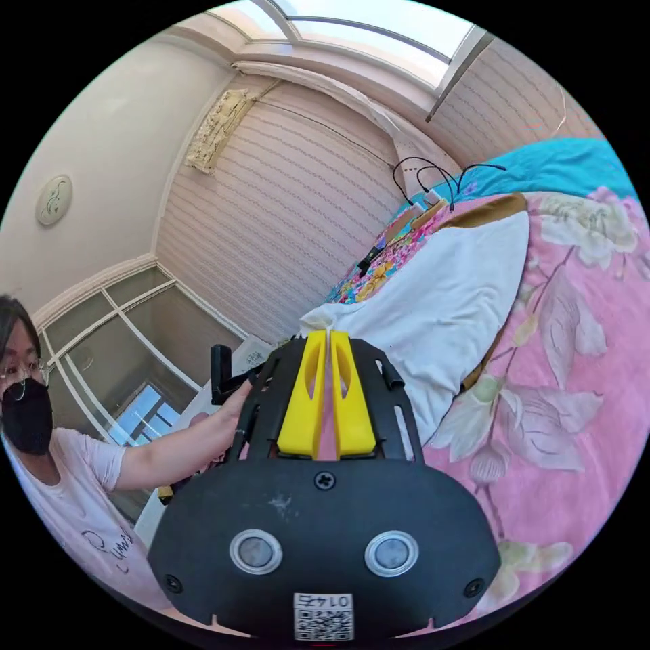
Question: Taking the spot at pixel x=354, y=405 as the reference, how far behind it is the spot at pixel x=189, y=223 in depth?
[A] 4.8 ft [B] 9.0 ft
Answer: A

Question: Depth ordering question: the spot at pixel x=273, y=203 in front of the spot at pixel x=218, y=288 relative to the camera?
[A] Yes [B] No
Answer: A

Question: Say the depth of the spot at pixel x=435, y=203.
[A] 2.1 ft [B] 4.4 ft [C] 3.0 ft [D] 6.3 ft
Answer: A

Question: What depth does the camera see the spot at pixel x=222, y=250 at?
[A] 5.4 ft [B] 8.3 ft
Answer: A

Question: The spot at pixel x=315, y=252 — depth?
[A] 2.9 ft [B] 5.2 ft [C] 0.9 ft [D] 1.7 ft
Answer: B

